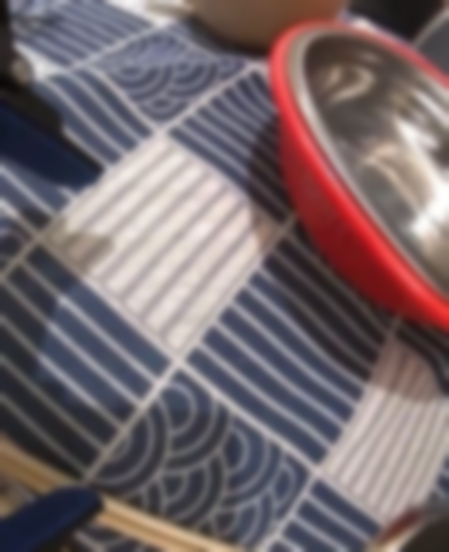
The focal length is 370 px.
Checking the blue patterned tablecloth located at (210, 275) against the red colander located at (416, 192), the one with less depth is the blue patterned tablecloth.
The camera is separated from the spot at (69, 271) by 13.5 cm.
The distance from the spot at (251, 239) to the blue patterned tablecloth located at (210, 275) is 2.6 cm.
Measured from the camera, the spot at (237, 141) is 18.1 cm away.
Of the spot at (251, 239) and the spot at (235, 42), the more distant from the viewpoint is the spot at (235, 42).
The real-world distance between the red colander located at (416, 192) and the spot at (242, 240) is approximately 11.2 cm.
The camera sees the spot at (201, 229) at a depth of 15.7 cm.
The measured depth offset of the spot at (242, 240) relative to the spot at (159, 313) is 2.2 cm.
